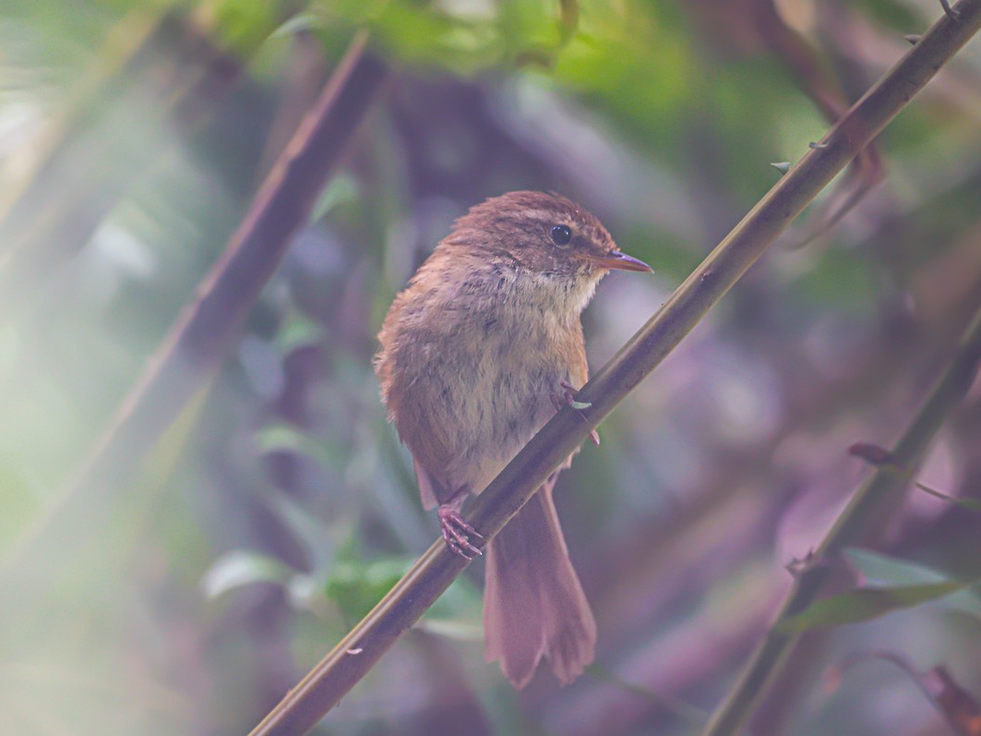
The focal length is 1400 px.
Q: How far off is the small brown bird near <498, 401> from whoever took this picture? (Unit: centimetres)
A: 34
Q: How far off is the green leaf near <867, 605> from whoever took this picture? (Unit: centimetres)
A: 29
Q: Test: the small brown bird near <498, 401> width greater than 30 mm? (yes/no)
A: yes
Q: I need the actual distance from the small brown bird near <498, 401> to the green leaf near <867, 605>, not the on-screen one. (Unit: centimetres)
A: 10
